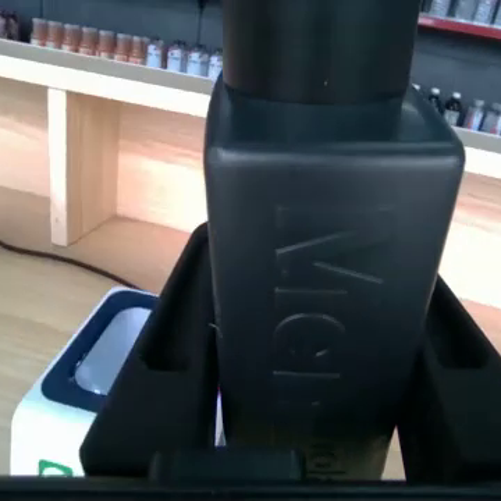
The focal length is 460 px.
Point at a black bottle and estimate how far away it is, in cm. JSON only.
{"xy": [337, 155], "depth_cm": 5.9}
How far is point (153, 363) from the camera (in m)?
0.082
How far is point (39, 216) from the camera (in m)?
0.485
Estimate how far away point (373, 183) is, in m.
0.060
